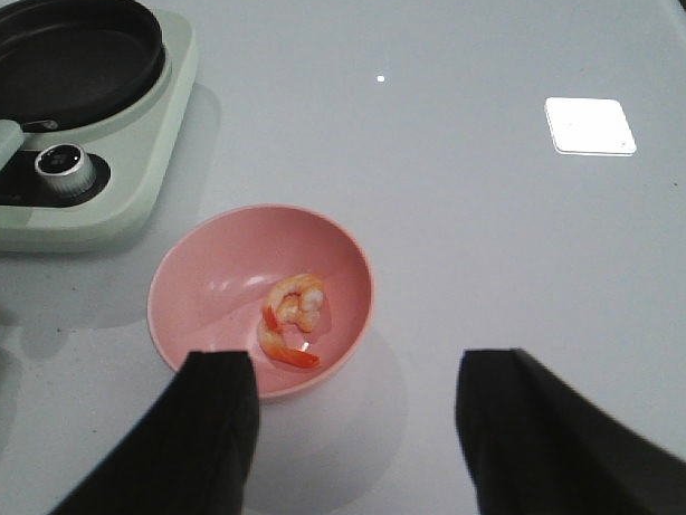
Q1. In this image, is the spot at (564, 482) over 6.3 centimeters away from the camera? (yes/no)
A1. yes

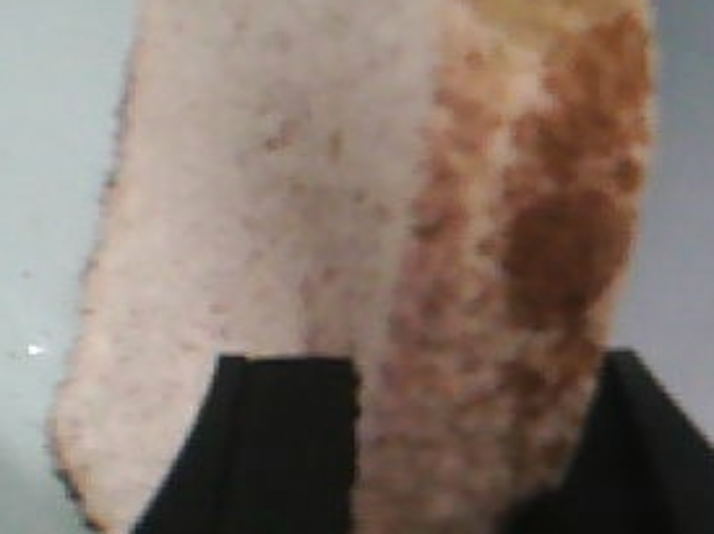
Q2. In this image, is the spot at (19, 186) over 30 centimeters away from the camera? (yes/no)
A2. no

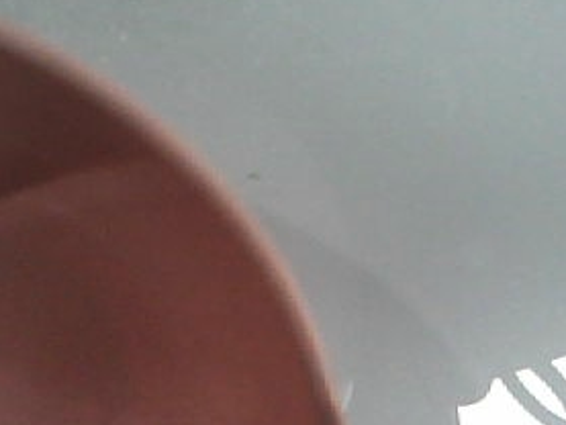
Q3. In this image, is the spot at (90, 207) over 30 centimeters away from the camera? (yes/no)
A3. no

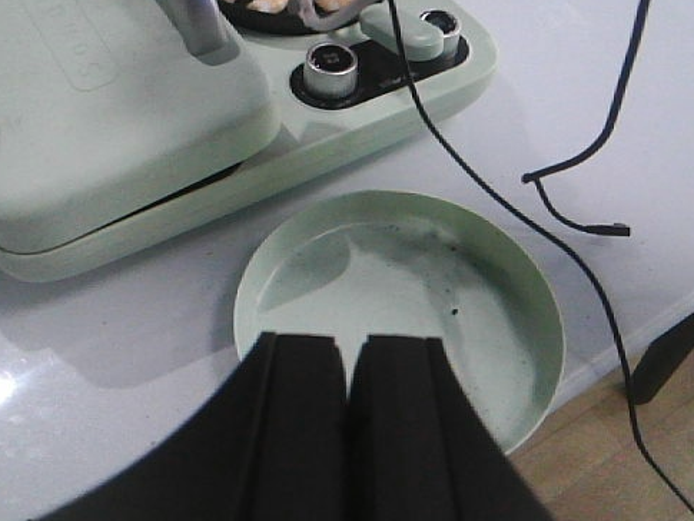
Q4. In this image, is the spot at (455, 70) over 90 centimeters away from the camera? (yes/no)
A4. no

